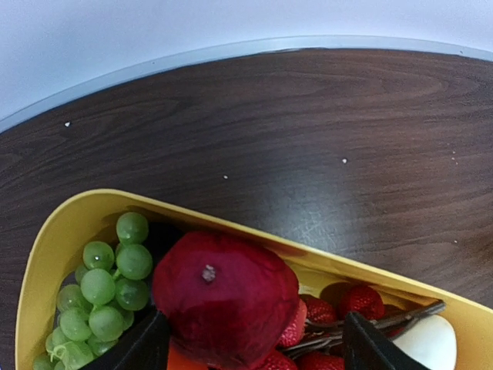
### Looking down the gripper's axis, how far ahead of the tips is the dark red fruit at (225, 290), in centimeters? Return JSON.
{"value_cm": 0.7}

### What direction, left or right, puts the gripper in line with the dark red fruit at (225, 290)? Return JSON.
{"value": "left"}

